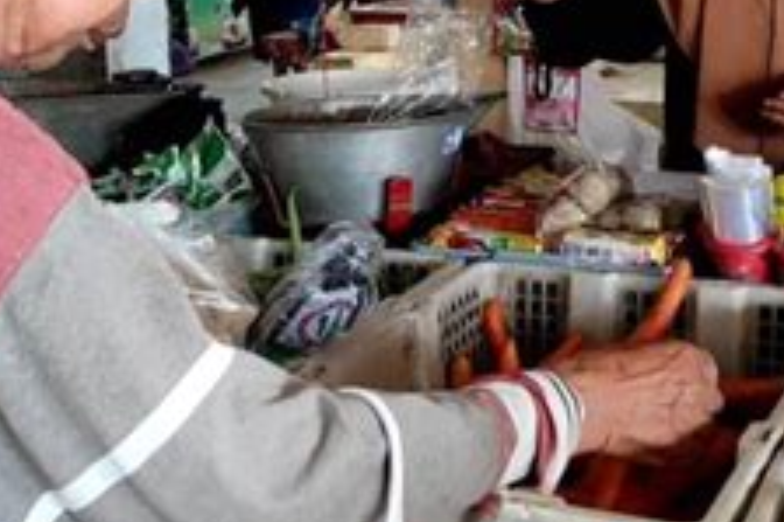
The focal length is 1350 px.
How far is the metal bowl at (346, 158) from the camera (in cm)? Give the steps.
Edges: (241, 126), (478, 120)
Actual span ≈ 35.7 cm
Span in pixels = √((478 - 241)² + (126 - 120)²) = 237 px
Distance = focal length × actual span / span in pixels = 1350 × 35.7 / 237 = 203.4 cm
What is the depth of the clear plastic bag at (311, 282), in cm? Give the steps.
Edges: (259, 352), (380, 236)
Actual span ≈ 19.2 cm
Span in pixels = √((380 - 259)² + (352 - 236)²) = 168 px
Distance = focal length × actual span / span in pixels = 1350 × 19.2 / 168 = 154.3 cm
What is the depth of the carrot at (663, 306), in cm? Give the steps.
Edges: (689, 260), (639, 344)
Actual span ≈ 11.0 cm
Span in pixels = √((689 - 639)² + (344 - 260)²) = 98 px
Distance = focal length × actual span / span in pixels = 1350 × 11.0 / 98 = 151.5 cm
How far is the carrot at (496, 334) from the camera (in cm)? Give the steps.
Edges: (488, 298), (507, 370)
Actual span ≈ 8.7 cm
Span in pixels = √((507 - 488)² + (370 - 298)²) = 74 px
Distance = focal length × actual span / span in pixels = 1350 × 8.7 / 74 = 158.7 cm
